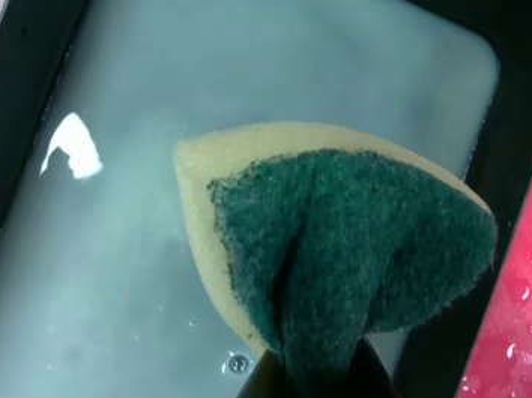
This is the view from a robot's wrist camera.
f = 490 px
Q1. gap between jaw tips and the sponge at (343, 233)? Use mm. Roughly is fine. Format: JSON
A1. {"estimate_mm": 32}

